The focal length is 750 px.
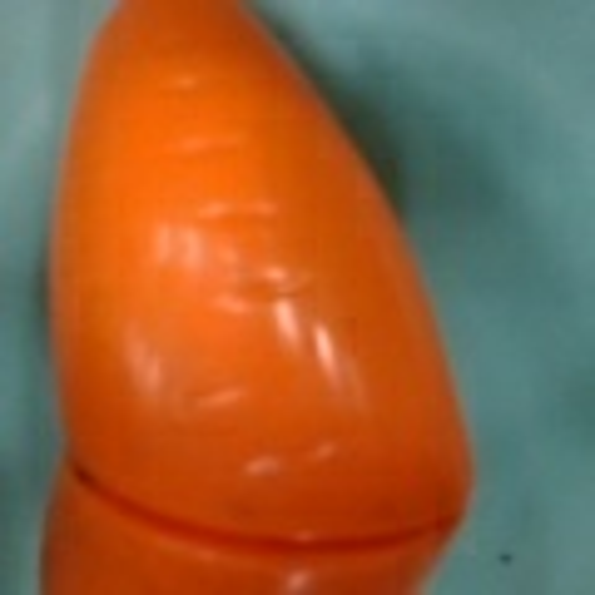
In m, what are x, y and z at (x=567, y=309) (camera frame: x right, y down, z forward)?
(0.030, -0.001, 0.093)

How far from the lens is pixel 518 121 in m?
0.086

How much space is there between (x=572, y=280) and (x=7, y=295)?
0.214 feet

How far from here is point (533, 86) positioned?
0.276 feet

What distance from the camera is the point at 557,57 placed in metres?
0.083

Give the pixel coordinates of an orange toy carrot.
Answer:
(250, 324)

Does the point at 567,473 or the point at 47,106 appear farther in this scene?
the point at 567,473

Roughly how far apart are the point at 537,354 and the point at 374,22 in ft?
0.146

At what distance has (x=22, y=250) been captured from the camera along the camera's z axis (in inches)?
3.20

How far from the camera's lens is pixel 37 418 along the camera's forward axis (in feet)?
0.287

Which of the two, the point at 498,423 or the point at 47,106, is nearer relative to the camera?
the point at 47,106

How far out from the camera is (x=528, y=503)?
4.00 inches

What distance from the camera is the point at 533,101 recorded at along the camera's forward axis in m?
0.085

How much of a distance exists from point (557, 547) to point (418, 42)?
0.220ft

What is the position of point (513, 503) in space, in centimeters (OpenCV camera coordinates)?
(2.6, 2.5, 10.2)

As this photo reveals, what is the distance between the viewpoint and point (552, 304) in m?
0.093

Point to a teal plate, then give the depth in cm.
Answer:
(533,185), 8.8 cm
